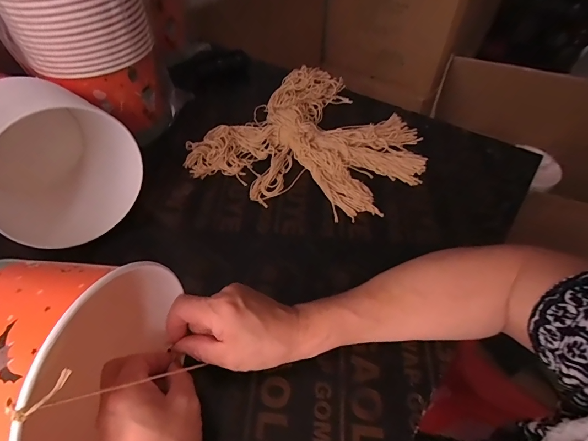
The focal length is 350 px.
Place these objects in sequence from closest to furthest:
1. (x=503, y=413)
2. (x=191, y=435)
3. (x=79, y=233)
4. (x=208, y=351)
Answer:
(x=191, y=435) → (x=208, y=351) → (x=79, y=233) → (x=503, y=413)

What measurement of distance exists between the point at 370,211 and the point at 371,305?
16.8 cm

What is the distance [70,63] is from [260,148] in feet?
0.879

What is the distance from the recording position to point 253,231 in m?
0.442

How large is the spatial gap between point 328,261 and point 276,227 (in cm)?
8.0

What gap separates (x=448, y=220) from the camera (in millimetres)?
460

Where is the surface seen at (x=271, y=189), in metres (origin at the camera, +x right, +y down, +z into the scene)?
(-0.031, -0.043, 0.482)

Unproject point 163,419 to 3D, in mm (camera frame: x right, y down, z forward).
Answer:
(-92, 139, 238)

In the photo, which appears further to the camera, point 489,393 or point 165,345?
point 489,393

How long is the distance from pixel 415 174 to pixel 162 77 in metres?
0.413

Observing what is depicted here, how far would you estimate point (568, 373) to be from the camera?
26.4 cm

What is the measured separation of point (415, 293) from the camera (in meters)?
0.323

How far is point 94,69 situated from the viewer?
431 mm

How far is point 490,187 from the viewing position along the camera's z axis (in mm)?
488

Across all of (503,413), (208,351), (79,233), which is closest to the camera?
(208,351)

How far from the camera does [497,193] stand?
48.1 centimetres

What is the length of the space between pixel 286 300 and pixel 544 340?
0.750 feet

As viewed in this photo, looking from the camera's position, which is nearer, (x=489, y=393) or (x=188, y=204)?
(x=188, y=204)

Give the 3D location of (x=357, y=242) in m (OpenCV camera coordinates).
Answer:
(0.077, 0.027, 0.431)

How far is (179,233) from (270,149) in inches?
7.26

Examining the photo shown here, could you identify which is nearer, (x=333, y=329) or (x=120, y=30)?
(x=333, y=329)

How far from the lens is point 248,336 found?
286 millimetres

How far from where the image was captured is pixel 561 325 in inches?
10.46
